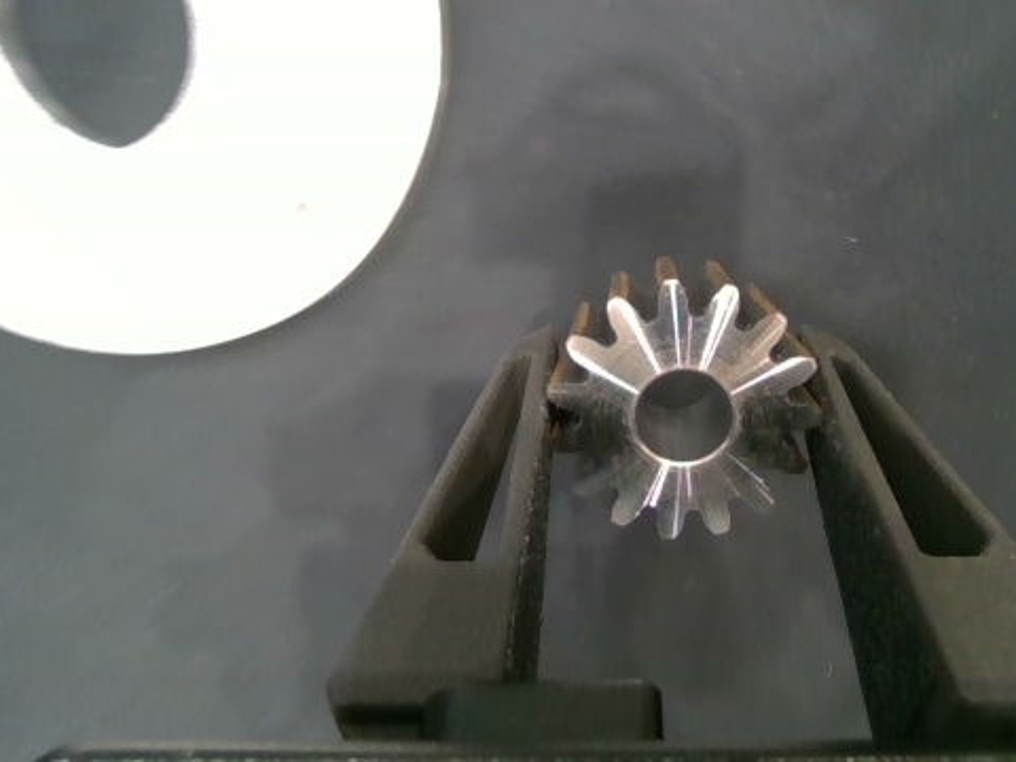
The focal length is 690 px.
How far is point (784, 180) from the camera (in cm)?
15.0
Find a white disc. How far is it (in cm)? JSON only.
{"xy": [147, 246], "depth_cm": 15.1}
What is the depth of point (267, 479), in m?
0.174
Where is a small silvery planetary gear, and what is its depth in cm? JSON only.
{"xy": [708, 373], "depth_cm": 10.1}
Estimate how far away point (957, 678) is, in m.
0.063
